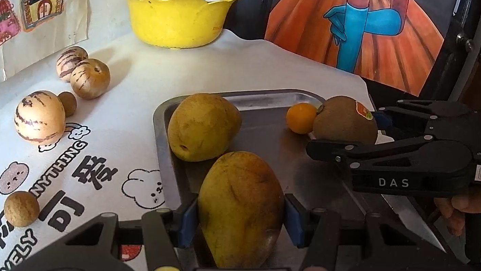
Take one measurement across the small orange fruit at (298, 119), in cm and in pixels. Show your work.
Actual size ≈ 3.3 cm
Endpoints: (295, 133), (304, 102)
Size in pixels = √((304 - 295)² + (133 - 102)²) = 32 px
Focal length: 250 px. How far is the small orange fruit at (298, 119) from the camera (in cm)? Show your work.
Distance = focal length · actual size / size in pixels = 250 · 3.3 / 32 = 25.8 cm
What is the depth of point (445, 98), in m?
0.71
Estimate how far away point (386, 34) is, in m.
0.64
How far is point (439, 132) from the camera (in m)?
0.15
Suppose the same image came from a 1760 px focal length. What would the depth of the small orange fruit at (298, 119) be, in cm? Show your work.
Distance = focal length · actual size / size in pixels = 1760 · 3.3 / 32 = 181.5 cm
